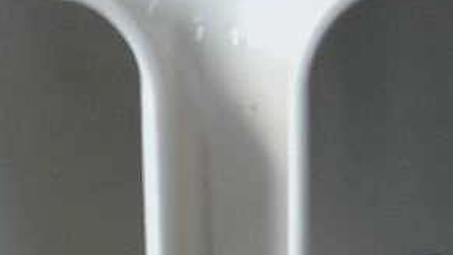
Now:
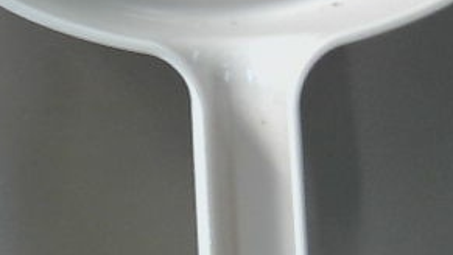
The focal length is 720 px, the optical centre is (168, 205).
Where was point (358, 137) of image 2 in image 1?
[398, 85]
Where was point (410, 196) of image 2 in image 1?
out of view
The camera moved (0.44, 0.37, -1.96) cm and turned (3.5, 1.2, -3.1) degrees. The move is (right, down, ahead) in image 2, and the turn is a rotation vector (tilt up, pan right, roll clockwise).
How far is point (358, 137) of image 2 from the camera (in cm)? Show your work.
In image 1: (398, 85)
Lens distortion: small
Corrected for the turn = (398, 85) rotated by (-3.5, -1.2, 3.1) degrees = (385, 142)
Shift in x = 385 − 358 = 27 px
Pixels from centre = 385 − 168 = 217 px
Depth = (focal length × move right − pixels from centre × move ahead) / shift = (720 × 0.44 − 217 × (-1.96)) / 27 = (316.8 − (-425.32)) / 27 = 742.12 / 27 = 27.5 cm
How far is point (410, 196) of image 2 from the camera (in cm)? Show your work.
In image 1: out of view, so can't triangulate
Depth by eye ≈ 27.8 cm
